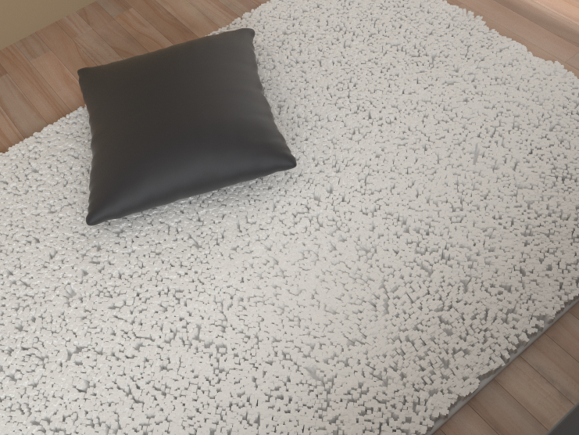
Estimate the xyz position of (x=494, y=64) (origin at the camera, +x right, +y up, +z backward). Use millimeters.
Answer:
(634, 473, -2128)

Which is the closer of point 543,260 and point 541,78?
point 543,260

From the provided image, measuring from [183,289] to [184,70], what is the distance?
0.63 metres

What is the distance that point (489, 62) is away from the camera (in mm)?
2122

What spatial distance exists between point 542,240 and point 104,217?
3.68 feet

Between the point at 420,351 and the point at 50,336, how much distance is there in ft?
2.92

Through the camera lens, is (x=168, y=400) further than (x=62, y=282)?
No

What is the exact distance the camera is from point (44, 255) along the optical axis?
6.05 ft

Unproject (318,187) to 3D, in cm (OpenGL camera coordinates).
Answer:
(8, 8, -190)

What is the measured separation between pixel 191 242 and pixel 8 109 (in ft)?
2.90

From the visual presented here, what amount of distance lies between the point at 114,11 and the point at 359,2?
909mm

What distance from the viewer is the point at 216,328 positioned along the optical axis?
168cm

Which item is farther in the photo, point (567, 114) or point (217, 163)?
point (567, 114)

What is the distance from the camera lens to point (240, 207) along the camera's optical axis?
1878 mm

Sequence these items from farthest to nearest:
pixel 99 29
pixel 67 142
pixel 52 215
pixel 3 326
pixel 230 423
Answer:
pixel 99 29 > pixel 67 142 > pixel 52 215 > pixel 3 326 > pixel 230 423

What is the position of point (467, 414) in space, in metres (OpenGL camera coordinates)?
(0.39, -0.42, -1.56)

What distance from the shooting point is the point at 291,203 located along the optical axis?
6.17ft

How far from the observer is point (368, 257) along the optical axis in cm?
178

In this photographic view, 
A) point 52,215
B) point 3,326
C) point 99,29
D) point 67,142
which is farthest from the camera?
point 99,29

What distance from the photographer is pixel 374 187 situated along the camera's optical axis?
1885mm

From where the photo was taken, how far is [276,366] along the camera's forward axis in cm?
161

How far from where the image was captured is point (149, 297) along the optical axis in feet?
5.74

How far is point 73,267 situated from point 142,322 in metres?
0.27
